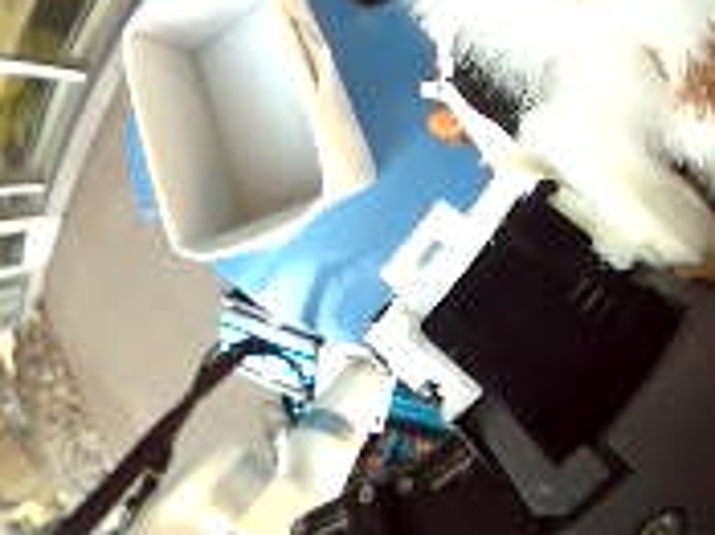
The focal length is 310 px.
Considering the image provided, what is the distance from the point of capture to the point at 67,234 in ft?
6.827

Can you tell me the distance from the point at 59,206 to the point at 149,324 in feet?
4.492

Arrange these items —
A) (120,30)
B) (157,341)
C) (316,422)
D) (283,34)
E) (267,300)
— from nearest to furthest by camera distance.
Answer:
(283,34) → (316,422) → (267,300) → (120,30) → (157,341)

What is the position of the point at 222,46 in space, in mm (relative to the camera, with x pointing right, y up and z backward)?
(-214, 345, -380)

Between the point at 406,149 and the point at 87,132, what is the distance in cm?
233.3

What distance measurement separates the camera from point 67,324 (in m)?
2.611

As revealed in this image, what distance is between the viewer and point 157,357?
2.051 metres

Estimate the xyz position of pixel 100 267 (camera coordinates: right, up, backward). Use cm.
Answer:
(-198.8, -13.6, -198.7)

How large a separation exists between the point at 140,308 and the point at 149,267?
1.281 ft

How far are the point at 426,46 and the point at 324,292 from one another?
0.378m

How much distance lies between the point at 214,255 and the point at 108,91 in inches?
79.40

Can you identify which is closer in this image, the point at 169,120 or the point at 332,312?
the point at 169,120

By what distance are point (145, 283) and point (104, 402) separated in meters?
2.325

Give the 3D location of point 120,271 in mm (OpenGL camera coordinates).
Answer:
(-1676, -135, -1891)

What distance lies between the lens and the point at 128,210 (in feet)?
5.461

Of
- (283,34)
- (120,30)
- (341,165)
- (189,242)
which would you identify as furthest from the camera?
(120,30)

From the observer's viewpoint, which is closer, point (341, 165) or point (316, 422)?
point (341, 165)

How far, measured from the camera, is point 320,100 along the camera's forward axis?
0.909ft

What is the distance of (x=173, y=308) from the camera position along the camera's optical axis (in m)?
1.794

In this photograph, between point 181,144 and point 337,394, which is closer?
point 181,144

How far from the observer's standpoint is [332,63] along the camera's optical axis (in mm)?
358

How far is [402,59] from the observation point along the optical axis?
336mm

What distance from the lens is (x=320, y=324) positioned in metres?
0.512
